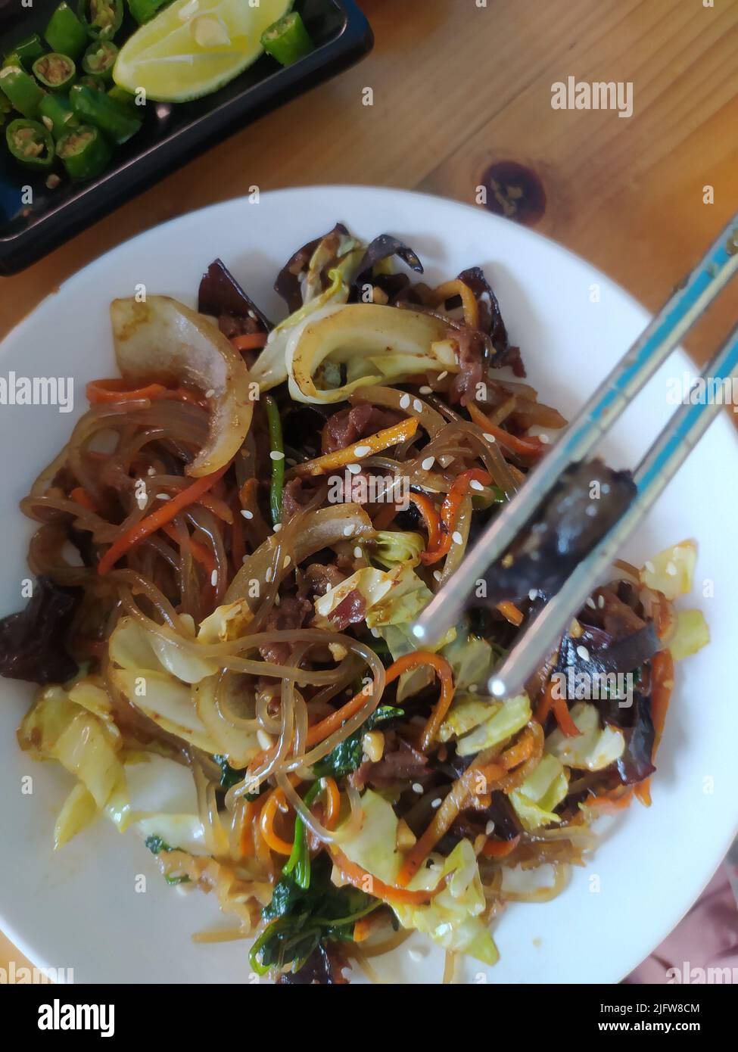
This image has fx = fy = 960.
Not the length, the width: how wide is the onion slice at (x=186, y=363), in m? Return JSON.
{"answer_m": 0.027}
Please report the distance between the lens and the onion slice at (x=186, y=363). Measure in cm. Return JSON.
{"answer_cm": 26.8}
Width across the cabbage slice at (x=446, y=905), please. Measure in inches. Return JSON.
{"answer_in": 1.1}
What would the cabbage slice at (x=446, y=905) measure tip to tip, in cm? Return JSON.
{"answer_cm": 5.3}
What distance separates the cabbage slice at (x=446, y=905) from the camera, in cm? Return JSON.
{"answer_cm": 25.3}
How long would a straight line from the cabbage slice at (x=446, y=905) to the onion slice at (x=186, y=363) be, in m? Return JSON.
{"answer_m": 0.163}
